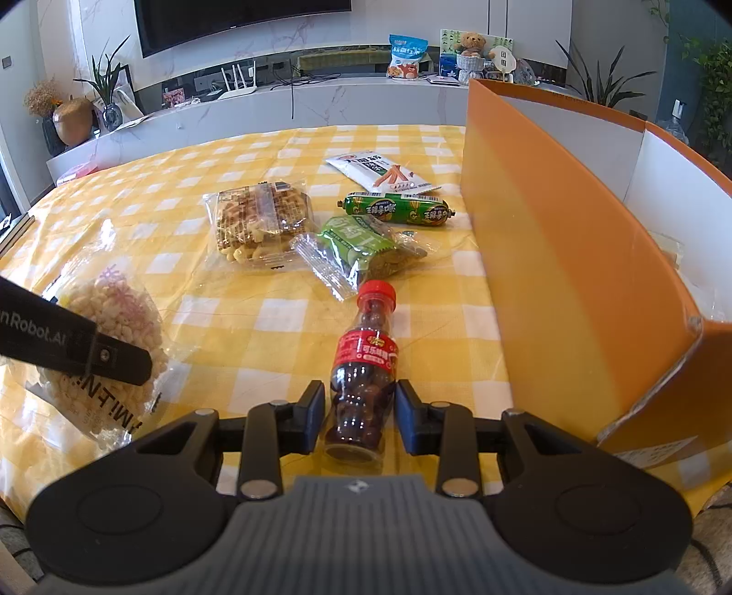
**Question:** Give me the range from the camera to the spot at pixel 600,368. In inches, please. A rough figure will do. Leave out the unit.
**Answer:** 3

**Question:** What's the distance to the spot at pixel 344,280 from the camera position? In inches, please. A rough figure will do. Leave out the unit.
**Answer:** 8

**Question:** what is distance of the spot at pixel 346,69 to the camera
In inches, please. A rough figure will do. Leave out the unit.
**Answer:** 58

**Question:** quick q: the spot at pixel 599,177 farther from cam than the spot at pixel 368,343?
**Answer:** Yes.

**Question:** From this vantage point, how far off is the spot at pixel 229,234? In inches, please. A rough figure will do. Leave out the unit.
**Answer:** 9

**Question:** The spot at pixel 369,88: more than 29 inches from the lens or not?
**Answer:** Yes.

